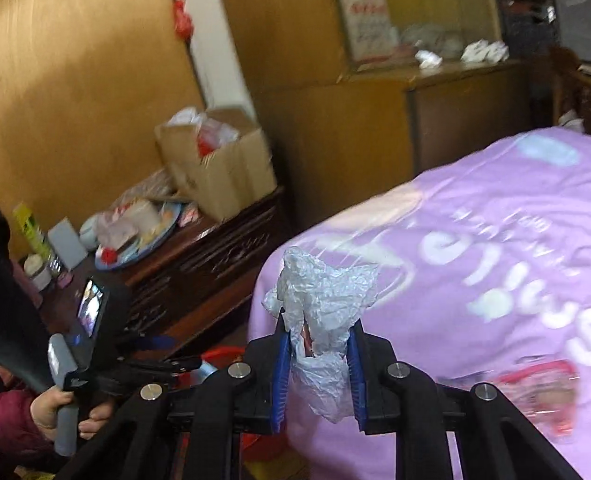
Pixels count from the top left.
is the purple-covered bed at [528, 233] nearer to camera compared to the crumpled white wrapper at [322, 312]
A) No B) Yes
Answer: A
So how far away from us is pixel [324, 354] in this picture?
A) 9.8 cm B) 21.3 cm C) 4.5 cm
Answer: A
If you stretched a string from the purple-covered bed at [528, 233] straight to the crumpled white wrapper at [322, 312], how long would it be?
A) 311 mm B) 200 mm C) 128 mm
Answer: A
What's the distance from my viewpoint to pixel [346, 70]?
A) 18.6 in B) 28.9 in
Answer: A
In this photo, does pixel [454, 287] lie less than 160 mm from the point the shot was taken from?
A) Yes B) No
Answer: B
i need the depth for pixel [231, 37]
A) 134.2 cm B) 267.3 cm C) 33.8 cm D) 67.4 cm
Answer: D
